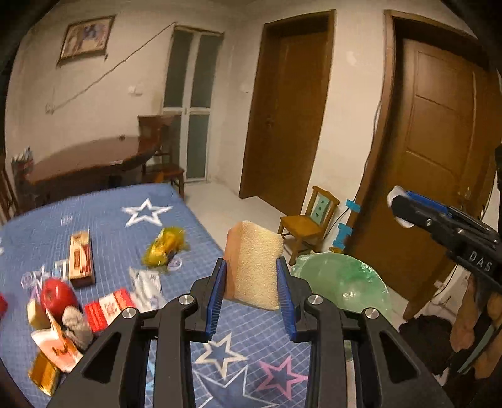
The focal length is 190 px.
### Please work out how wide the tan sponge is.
2.9 cm

